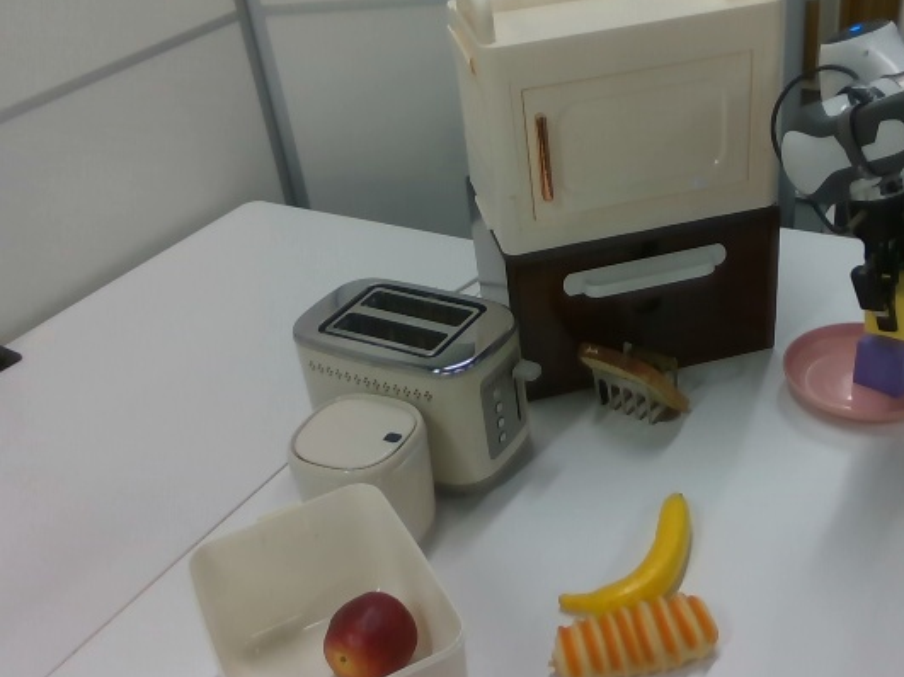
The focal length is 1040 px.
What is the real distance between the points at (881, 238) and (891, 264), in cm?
4.2
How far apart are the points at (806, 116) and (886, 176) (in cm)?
10.0
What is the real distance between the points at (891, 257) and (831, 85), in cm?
21.9
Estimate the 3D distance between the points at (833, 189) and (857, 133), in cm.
9.2
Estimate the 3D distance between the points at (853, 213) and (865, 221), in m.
0.018
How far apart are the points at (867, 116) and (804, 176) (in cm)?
12.4
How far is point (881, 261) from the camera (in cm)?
116.6
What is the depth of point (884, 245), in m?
1.164
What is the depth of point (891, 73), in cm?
101.1
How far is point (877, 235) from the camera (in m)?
1.154
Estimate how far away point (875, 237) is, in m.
1.156
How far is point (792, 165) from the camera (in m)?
1.019
